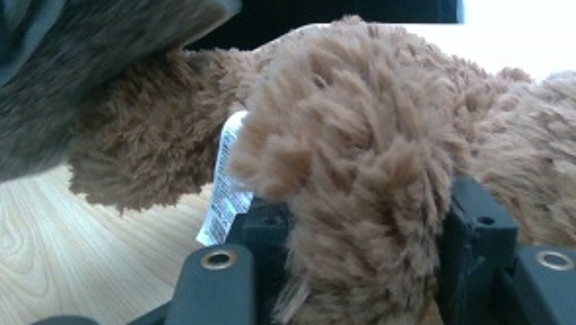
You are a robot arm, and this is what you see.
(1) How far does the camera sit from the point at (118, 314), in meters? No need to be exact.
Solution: 0.25
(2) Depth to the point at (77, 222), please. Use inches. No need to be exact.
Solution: 14
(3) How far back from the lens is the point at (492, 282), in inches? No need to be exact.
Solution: 3
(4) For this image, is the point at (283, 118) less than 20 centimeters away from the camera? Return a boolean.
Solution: True
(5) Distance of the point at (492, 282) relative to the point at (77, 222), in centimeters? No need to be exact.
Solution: 35
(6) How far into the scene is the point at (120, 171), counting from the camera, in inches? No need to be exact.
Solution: 8
